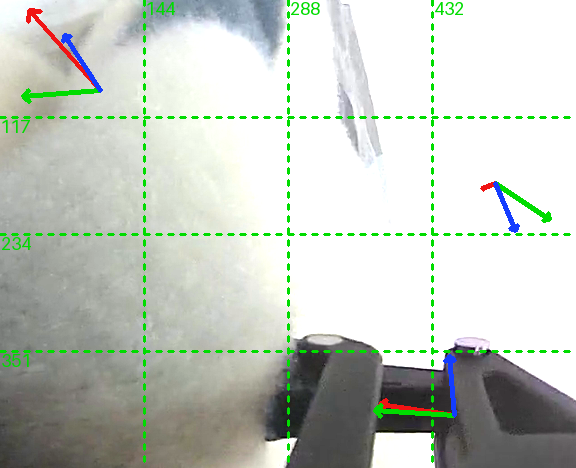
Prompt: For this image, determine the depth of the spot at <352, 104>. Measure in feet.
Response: 2.2

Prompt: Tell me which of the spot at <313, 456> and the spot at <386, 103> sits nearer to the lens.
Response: spot at <313, 456>

